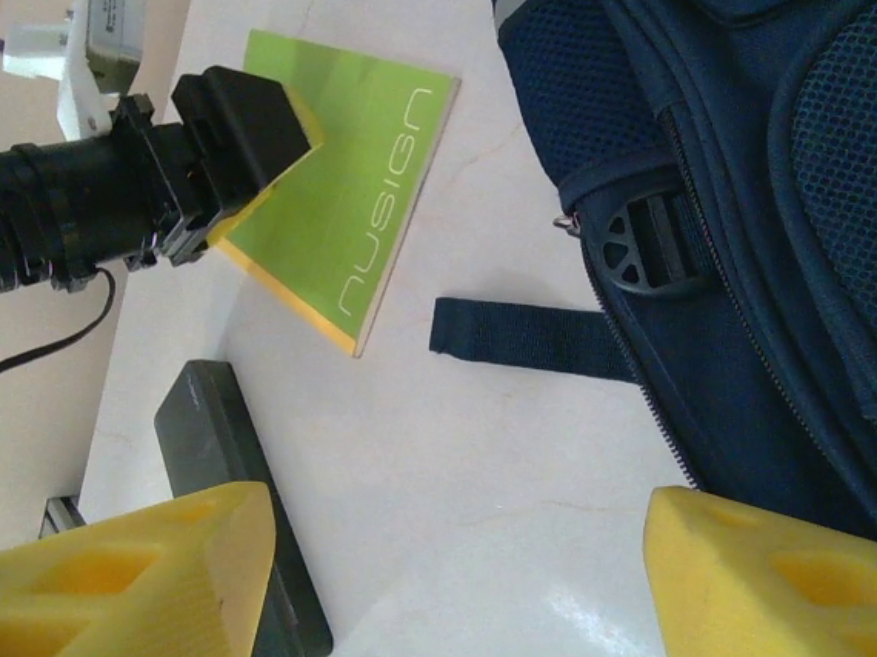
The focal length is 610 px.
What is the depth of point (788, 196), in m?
0.134
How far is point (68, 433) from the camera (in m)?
0.600
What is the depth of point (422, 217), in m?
0.298
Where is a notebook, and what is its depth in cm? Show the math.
Position in the image: (348, 190)
Edge pixels: (271, 290), (357, 53)
Apparent span = √((357 − 271)² + (290 − 53)²) = 252 px
Actual span ≈ 15.1 cm
Depth = focal length × actual span ÷ apparent span = 610 × 15.1 ÷ 252 = 36.6 cm
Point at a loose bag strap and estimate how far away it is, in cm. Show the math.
Position in the image: (531, 340)
Edge pixels: (531, 368), (539, 307)
Apparent span = √((539 − 531)² + (368 − 307)²) = 62 px
Actual span ≈ 2.4 cm
Depth = focal length × actual span ÷ apparent span = 610 × 2.4 ÷ 62 = 23.6 cm
